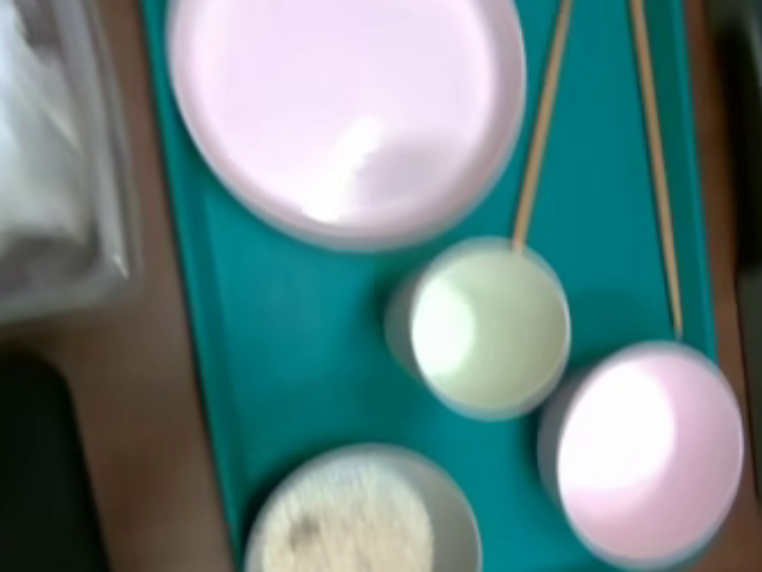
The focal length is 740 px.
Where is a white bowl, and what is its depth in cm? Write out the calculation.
Pixel: (345, 51)
Edges: (178, 95), (525, 95)
Span in the image = 525 - 178 = 347 px
Physical span ≈ 18.5 cm
Distance = focal length * physical span / span in the image = 740 * 18.5 / 347 = 39.5 cm
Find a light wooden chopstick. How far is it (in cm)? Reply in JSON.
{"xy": [658, 166], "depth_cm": 44.4}
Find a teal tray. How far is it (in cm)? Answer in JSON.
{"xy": [311, 391], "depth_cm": 39.9}
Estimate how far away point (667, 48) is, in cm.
43.9
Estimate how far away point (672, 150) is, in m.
0.446
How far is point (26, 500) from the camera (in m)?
0.362
